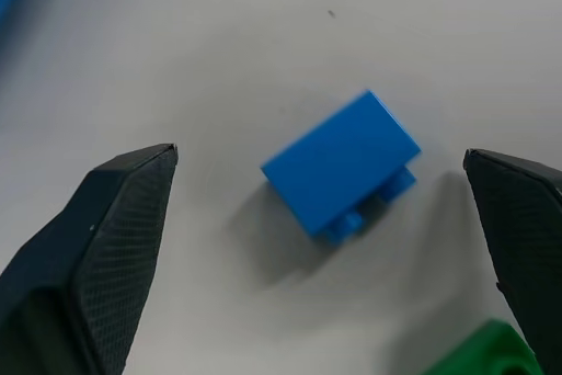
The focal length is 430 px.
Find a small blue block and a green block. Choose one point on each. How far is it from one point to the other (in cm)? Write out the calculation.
Small blue block: pixel (341, 163), depth ≈ 9.4 cm
Green block: pixel (478, 364), depth ≈ 8.7 cm
Difference across the image ≈ 4.9 cm
Depth difference = 9.4 - 8.7 = 0.7 cm
Straight-line distance = √(difference across the image² + depth difference²) = √(4.9² + 0.7²) = 4.9 cm
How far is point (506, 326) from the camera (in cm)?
9.0
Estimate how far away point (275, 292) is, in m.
0.103
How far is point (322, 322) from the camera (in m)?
0.099
